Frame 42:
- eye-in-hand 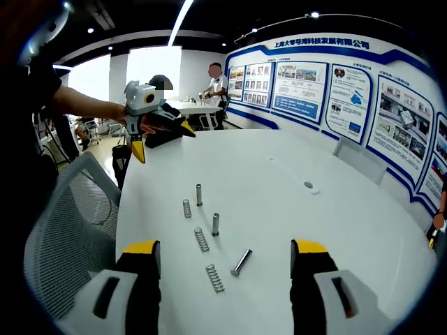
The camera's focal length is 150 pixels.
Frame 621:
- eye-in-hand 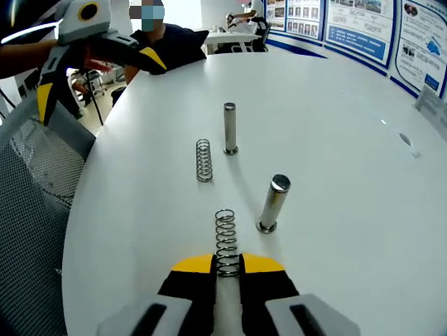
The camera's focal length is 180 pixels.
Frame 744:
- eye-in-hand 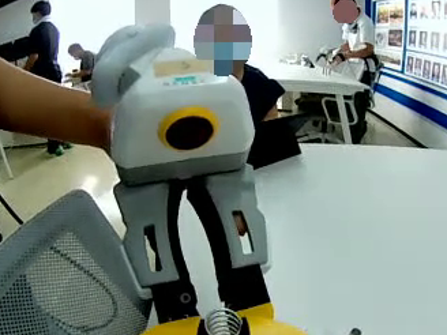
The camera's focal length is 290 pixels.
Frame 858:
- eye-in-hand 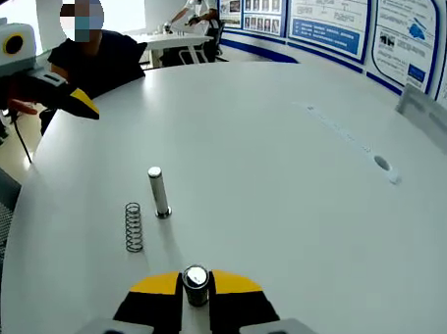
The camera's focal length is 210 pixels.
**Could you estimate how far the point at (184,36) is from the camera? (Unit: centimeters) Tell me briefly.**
Looks like 194.4cm.

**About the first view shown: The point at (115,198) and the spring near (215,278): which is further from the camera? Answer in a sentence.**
The point at (115,198), it's more distant.

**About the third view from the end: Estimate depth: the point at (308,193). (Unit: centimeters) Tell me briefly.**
Close to 15.4cm.

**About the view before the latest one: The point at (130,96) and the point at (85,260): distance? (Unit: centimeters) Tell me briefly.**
Close to 24.3cm.

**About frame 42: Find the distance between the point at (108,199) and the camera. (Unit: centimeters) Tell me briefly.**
Around 30.8cm.

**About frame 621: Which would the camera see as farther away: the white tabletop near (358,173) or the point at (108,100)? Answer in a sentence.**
The point at (108,100), it's more distant.

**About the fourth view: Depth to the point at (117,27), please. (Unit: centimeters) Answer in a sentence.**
The camera is 302.3cm from the point at (117,27).

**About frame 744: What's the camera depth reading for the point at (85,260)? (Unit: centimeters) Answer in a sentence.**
I'd estimate 28.7cm.

